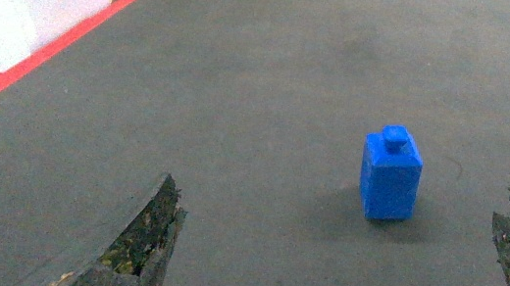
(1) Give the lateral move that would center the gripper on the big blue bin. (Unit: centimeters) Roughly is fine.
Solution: 6 centimeters to the right to line up with the big blue bin.
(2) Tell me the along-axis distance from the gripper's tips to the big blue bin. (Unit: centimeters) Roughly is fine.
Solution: Looks like 20 centimeters.
